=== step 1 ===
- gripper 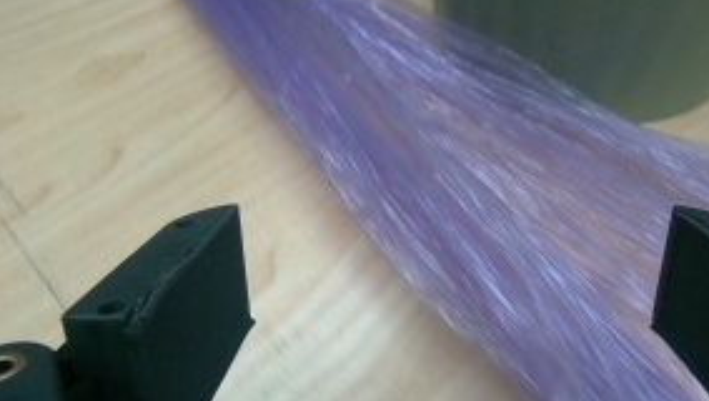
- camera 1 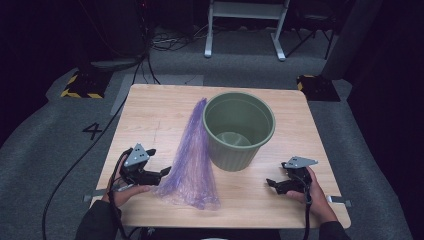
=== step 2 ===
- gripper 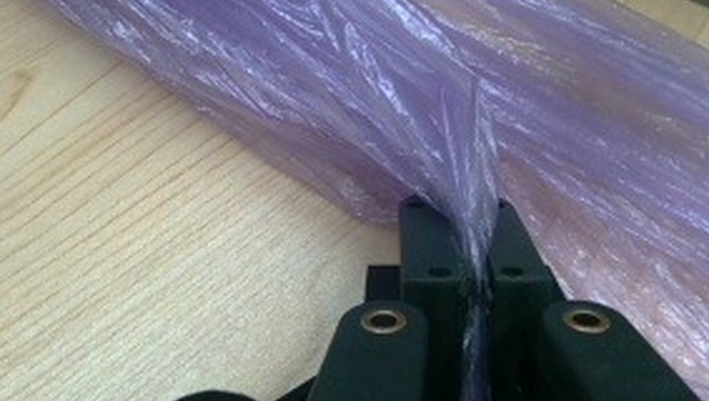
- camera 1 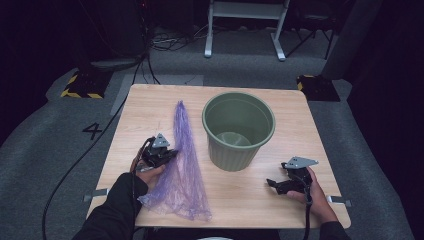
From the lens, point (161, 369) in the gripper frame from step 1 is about 0.072 m away.
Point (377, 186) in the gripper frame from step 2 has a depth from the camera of 0.105 m.
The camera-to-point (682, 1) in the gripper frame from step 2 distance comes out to 0.152 m.
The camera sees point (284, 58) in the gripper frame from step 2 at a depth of 0.124 m.
